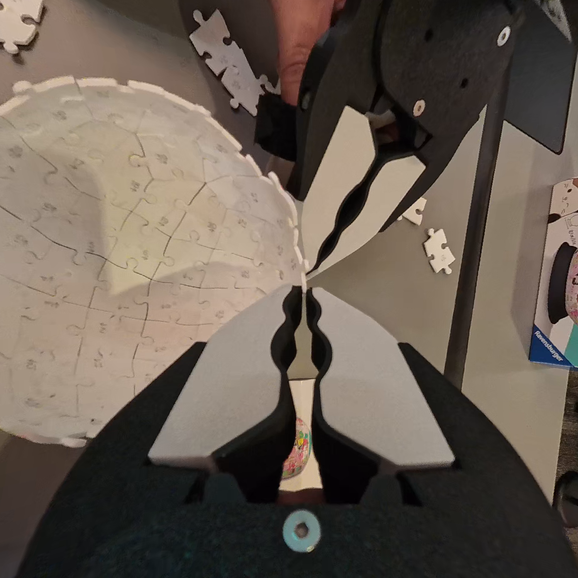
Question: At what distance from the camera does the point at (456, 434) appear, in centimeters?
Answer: It's roughly 6.4cm from the lens.

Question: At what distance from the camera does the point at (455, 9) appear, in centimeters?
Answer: About 11.7cm from the camera.

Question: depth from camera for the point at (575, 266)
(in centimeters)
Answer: 28.5cm.

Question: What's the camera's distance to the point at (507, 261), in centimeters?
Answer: Around 29.9cm.

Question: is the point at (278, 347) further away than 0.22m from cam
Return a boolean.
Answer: false

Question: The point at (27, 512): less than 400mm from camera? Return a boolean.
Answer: true

